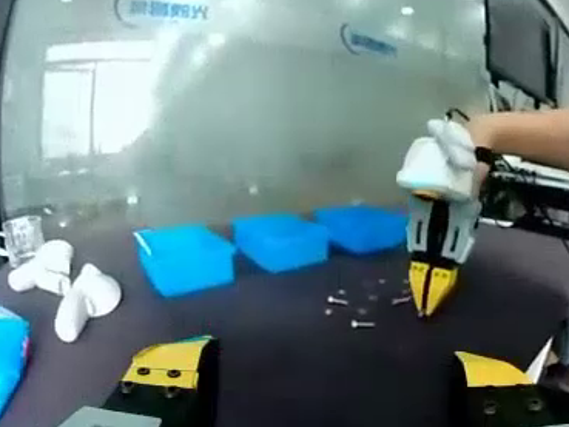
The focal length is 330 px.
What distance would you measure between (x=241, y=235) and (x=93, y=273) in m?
0.26

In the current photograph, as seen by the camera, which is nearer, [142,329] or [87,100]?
[142,329]

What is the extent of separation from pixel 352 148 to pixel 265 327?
2.422 ft

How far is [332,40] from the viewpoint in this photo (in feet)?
2.81

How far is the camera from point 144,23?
0.62 metres

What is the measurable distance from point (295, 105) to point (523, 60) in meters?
0.75

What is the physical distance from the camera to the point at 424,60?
104.6 centimetres

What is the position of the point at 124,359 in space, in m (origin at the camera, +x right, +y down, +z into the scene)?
(-0.159, 0.139, 0.267)

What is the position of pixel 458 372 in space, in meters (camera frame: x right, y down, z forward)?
(0.055, 0.053, 0.087)

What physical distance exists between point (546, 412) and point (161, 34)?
835mm

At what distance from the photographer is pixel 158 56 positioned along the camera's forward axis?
2.150 ft

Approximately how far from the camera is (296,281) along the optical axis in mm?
455

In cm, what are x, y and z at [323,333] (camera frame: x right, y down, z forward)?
(3.7, 12.5, 32.4)

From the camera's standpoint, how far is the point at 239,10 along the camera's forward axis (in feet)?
2.34

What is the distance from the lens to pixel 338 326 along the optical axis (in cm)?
33.6

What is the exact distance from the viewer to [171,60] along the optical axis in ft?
2.21

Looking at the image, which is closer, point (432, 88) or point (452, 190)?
point (452, 190)

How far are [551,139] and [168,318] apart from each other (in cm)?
47.7

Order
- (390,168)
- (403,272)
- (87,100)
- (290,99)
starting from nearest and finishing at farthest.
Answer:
(403,272) < (87,100) < (290,99) < (390,168)

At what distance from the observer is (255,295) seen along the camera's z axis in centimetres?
41.7

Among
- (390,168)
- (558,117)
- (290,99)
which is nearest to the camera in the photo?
(558,117)

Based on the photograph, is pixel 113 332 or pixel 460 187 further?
pixel 113 332

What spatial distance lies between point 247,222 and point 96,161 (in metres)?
0.38
